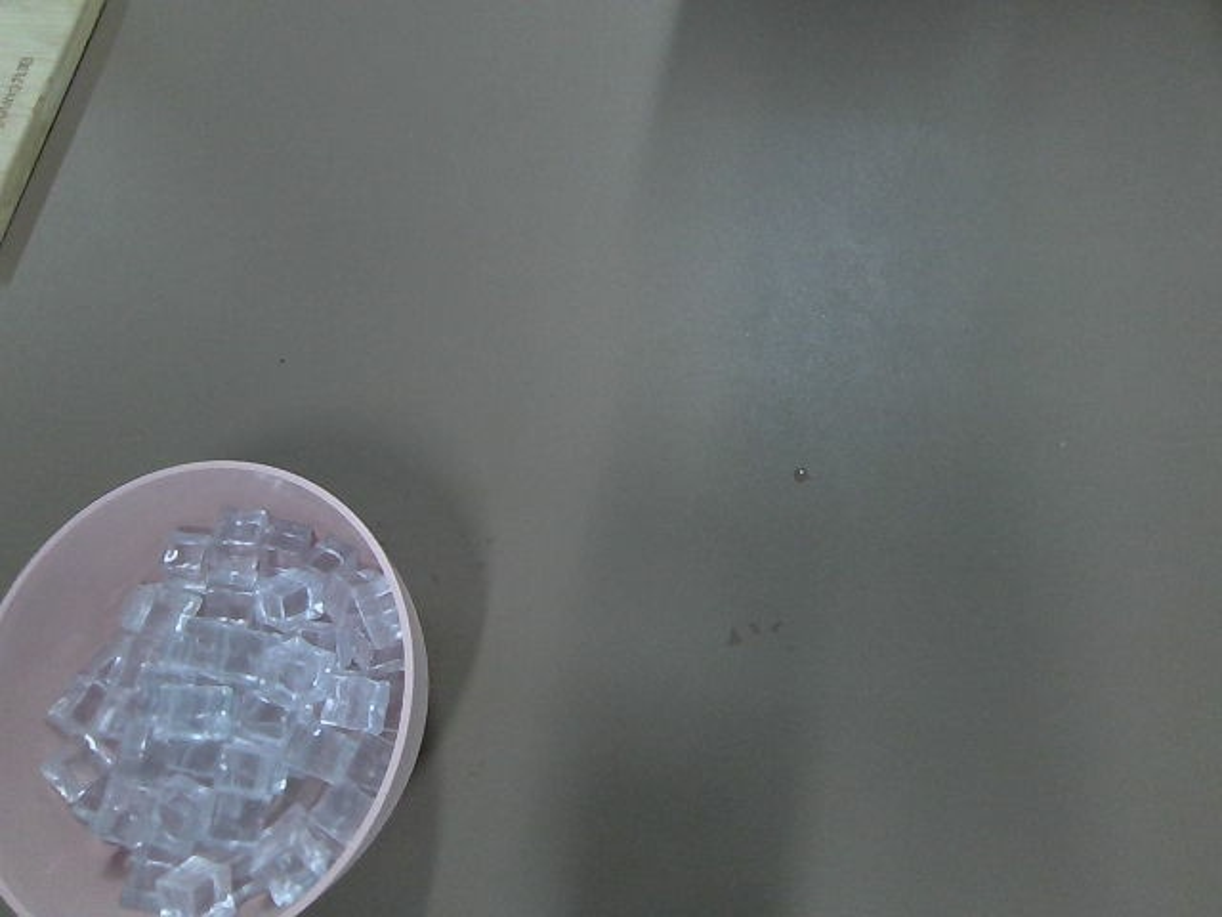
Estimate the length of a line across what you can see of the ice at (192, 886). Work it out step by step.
Real span ≈ 3.0 cm
Edges: (155, 886), (230, 886)
Span in the image = 230 - 155 = 75 px
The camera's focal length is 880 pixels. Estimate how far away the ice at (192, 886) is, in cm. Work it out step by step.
Depth = focal length * real span / span in the image = 880 * 3.0 / 75 = 35.2 cm
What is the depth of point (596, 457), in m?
0.466
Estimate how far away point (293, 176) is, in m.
0.558
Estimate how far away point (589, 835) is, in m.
0.408
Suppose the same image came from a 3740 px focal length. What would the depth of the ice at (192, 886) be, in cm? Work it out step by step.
Depth = focal length * real span / span in the image = 3740 * 3.0 / 75 = 149.6 cm
